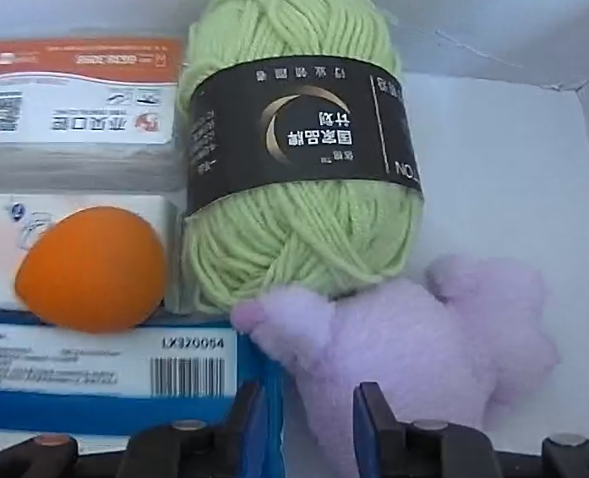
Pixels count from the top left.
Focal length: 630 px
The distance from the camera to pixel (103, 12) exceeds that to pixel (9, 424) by 3.5 cm.
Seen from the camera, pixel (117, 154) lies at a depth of 22.2 cm.
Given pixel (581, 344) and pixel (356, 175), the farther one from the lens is pixel (581, 344).
